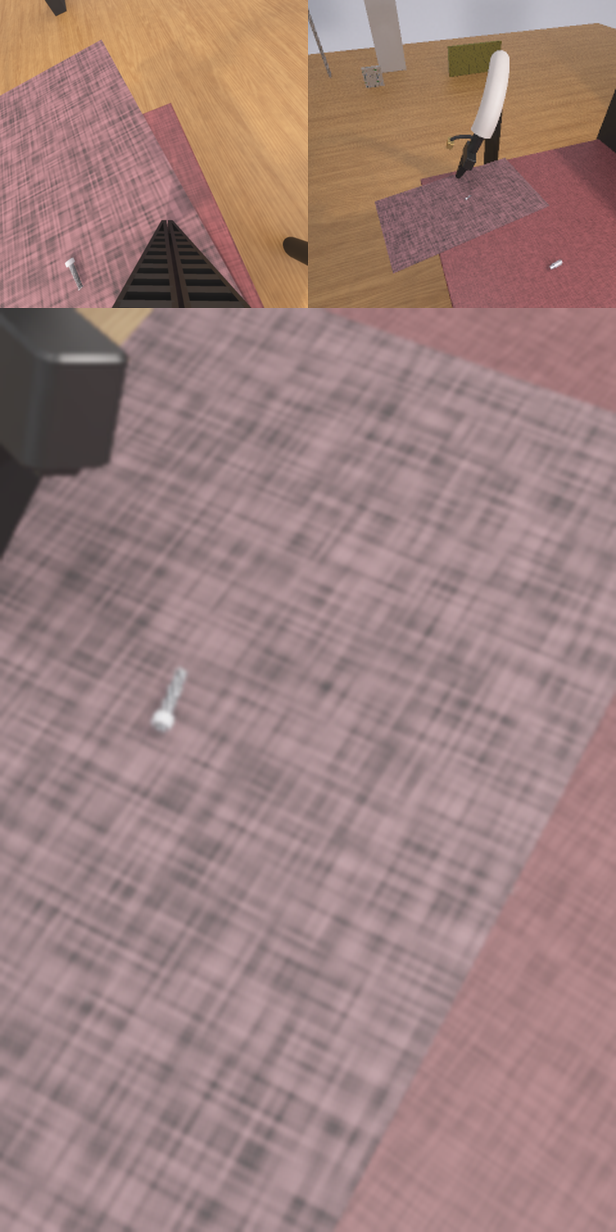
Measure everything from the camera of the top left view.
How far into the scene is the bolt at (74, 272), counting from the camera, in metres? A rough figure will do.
0.14 m

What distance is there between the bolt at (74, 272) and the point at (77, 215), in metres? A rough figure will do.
0.05 m

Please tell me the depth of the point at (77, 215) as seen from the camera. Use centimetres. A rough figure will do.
16 cm

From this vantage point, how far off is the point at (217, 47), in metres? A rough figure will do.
1.10 m

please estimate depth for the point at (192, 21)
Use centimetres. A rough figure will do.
124 cm

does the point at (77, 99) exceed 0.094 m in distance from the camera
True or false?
true

